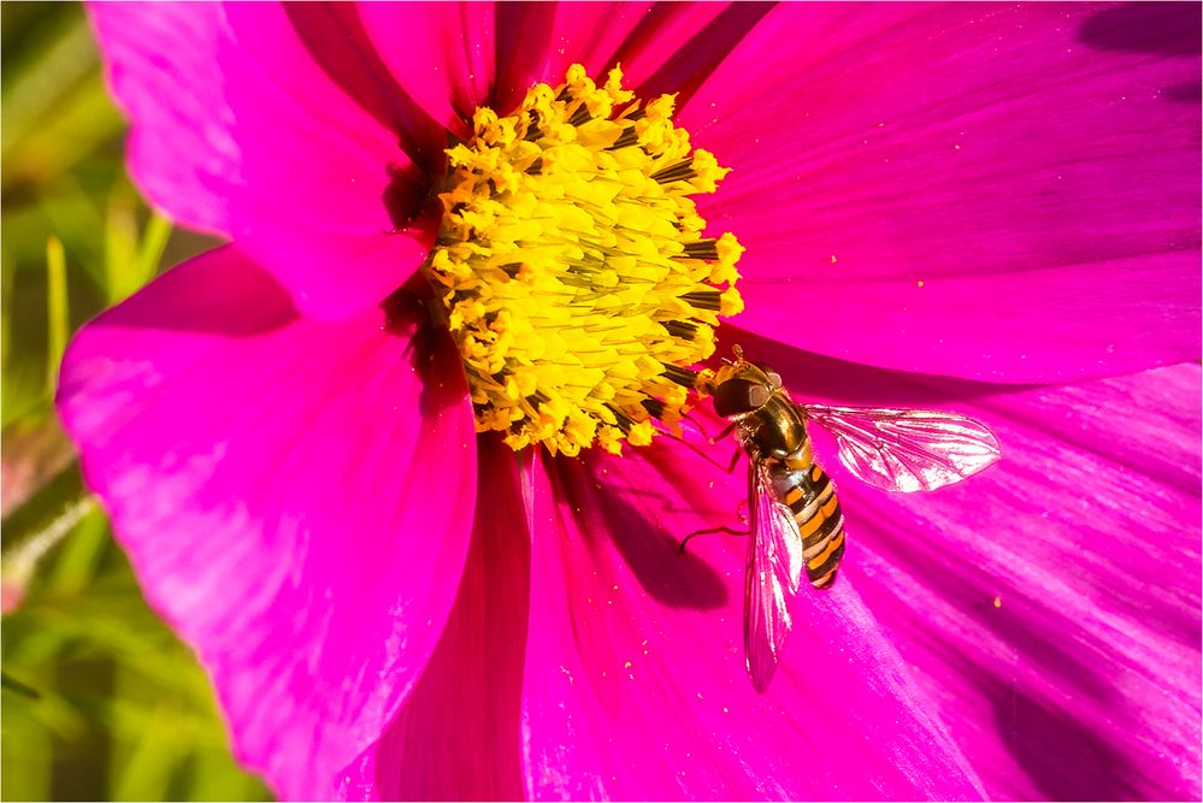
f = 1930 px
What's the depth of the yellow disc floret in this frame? 0.074 meters from the camera.
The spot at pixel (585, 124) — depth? I'd say 0.073 meters.
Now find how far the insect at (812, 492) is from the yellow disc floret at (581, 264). Straight line: 0.013 meters.
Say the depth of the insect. The insect sits about 0.078 meters away.
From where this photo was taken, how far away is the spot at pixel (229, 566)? I'd say 0.061 meters.
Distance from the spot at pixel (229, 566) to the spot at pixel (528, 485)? Close to 0.017 meters.
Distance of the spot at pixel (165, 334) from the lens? Depth: 0.061 meters.
